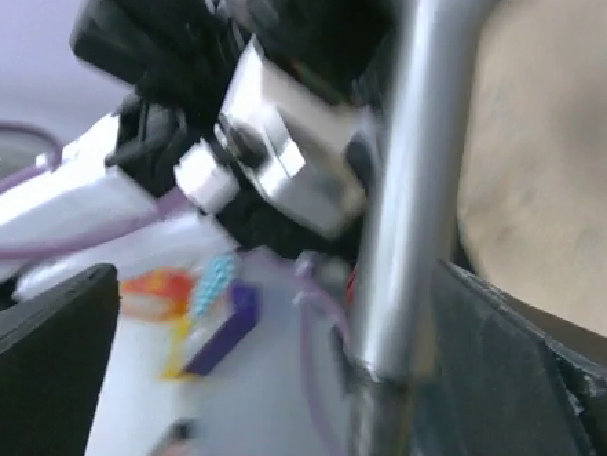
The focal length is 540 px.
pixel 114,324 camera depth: 14.4 centimetres
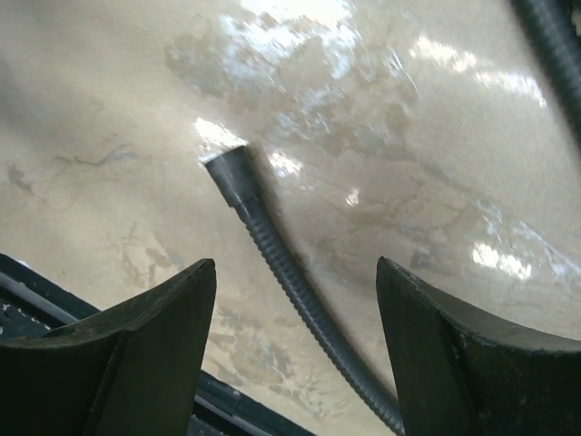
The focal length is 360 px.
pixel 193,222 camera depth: 20.7 centimetres
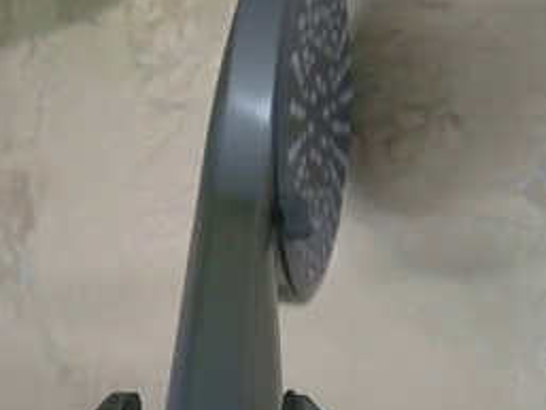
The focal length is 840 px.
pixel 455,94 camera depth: 30.2 centimetres
